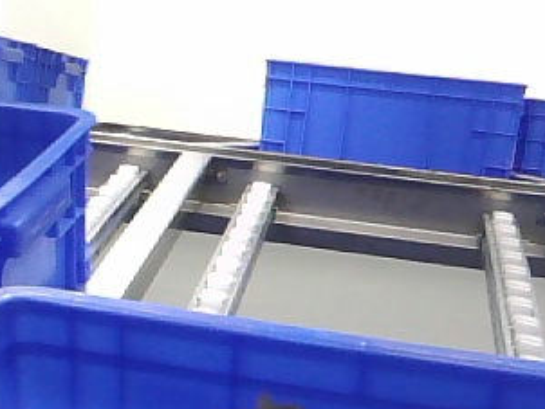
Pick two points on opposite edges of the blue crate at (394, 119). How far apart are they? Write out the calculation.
Physical size ≈ 42.1 cm
Edges: (266, 105), (517, 131)
Apparent size = √((517 − 266)² + (131 − 105)²) = 252 px
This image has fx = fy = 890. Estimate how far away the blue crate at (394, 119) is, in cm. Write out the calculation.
Distance = focal length × physical size / apparent size = 890 × 42.1 / 252 = 148.7 cm
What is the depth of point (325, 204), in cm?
115.8
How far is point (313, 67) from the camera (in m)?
1.510
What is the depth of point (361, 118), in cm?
150.8
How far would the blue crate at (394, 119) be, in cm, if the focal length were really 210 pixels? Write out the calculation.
Distance = focal length × physical size / apparent size = 210 × 42.1 / 252 = 35.1 cm
